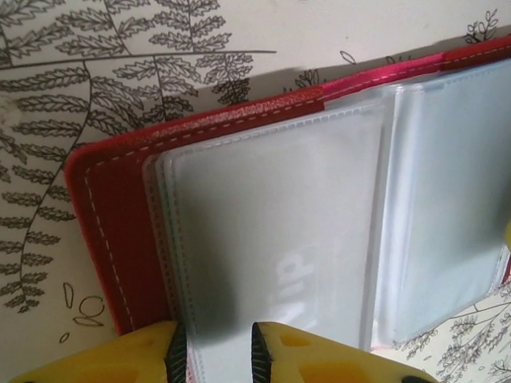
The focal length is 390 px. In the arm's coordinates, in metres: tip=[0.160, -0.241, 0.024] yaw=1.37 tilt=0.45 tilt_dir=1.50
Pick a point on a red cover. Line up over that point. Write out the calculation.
Red cover: pixel (104, 172)
Going straight down, the gripper lands at: (210, 326)
Gap right in the picture ≈ -0.020 m
Gap up in the picture ≈ 0.044 m
Picture right, in the arm's axes = (cos(yaw), sin(yaw)) = (cos(1.37), sin(1.37)) = (0.199, 0.980)
Picture up, in the arm's axes = (-sin(yaw), cos(yaw)) = (-0.980, 0.199)
Move = gap right × picture right + gap up × picture up = -0.020 × (0.199, 0.980) + 0.044 × (-0.980, 0.199) = (-0.047, -0.011) m
Goal = tip + move = (0.160, -0.241) + (-0.047, -0.011) = (0.113, -0.252) m
Distance to move = √((-0.047)² + (-0.011)²) = 0.048 m
Lined up already (within 0.02 m)? 0.048 ≥ 0.02, so no
